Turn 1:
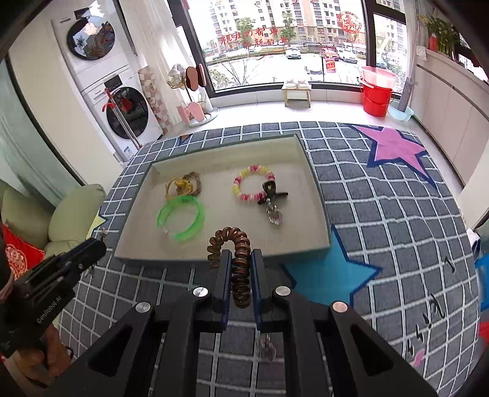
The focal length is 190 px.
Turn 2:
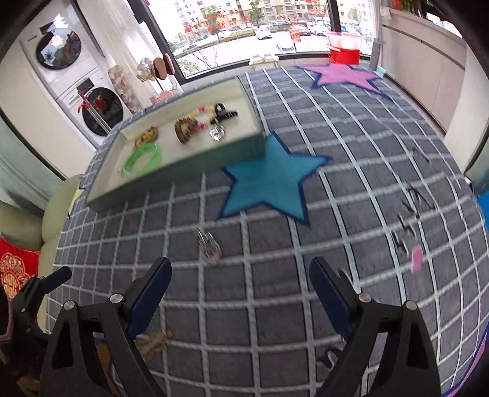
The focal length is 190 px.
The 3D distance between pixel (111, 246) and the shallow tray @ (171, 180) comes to 0.13 metres.
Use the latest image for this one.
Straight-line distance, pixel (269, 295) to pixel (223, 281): 0.04 metres.
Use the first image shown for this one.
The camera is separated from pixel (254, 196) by 0.26 metres.
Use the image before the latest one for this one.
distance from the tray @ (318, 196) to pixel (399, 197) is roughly 0.15 metres
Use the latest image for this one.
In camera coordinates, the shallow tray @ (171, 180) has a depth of 0.22 metres.
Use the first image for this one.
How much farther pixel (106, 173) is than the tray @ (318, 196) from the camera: 0.68 metres.
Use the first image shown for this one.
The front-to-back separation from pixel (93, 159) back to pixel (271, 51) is 0.54 metres.
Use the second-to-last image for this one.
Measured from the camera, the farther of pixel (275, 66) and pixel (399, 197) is pixel (275, 66).
